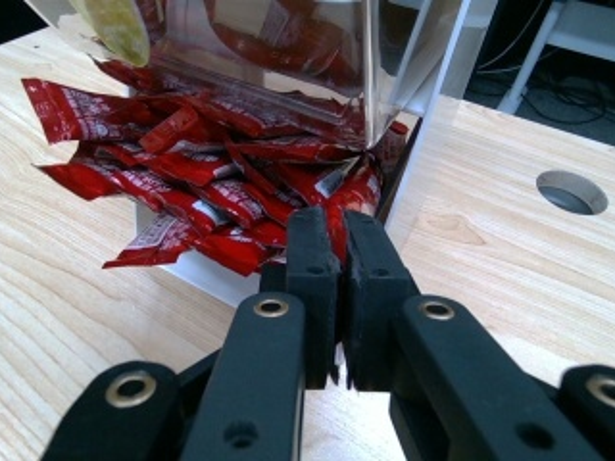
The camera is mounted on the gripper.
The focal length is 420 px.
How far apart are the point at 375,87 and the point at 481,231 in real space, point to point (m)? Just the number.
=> 0.214
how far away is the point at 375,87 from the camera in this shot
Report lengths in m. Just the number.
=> 0.099
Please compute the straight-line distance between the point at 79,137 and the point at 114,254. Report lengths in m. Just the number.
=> 0.117
